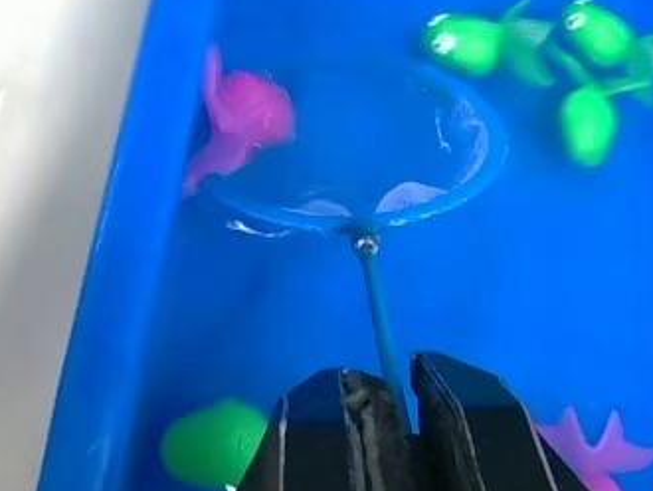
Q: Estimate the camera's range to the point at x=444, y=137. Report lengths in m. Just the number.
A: 0.201
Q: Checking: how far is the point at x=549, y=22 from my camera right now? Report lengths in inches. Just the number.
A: 9.1
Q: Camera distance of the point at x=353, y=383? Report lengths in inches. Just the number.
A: 3.2
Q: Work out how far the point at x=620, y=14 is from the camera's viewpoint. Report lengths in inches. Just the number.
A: 9.5
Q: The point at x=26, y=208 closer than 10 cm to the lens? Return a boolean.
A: false
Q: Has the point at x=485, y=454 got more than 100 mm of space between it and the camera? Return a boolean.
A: false
